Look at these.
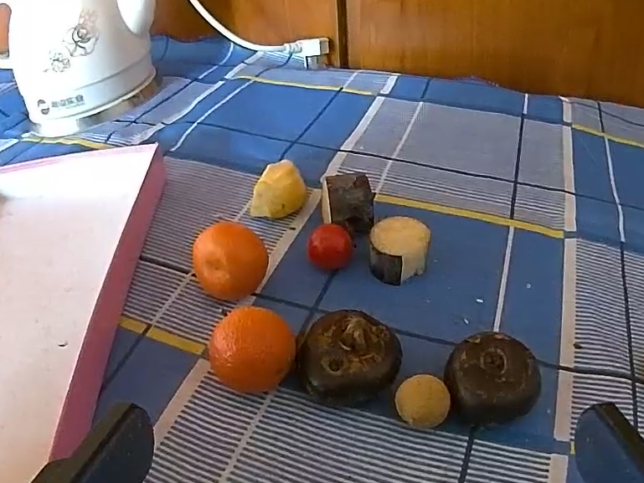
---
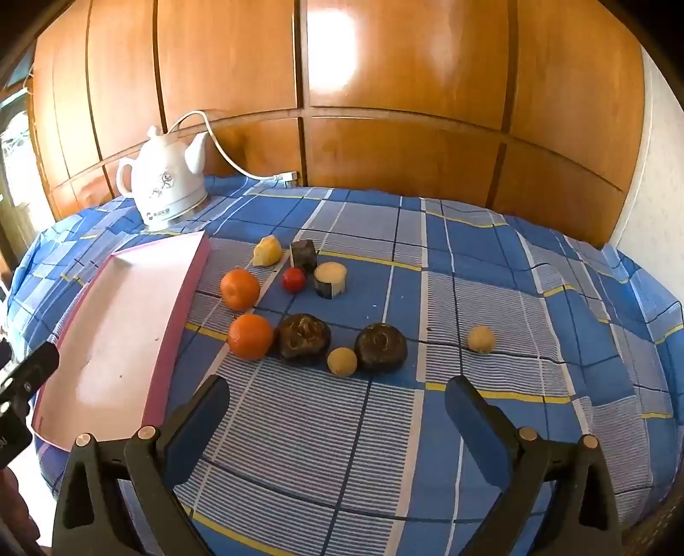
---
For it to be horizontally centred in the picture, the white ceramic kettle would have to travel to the right.
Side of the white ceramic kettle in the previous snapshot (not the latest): left.
